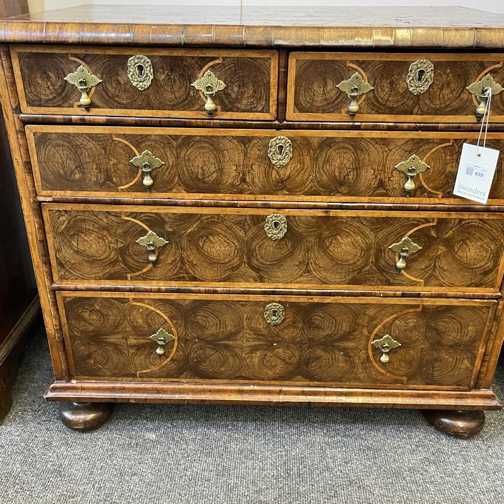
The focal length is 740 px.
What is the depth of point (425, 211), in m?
1.26
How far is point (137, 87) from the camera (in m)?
1.19
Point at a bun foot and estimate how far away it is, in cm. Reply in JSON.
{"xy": [457, 422], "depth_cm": 146.8}
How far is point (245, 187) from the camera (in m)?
1.25
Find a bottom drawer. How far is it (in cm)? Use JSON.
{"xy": [275, 340], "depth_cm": 138.9}
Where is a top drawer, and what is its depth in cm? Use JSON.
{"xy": [419, 87], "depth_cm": 117.1}
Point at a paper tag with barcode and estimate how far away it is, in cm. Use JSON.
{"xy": [475, 173], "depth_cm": 120.9}
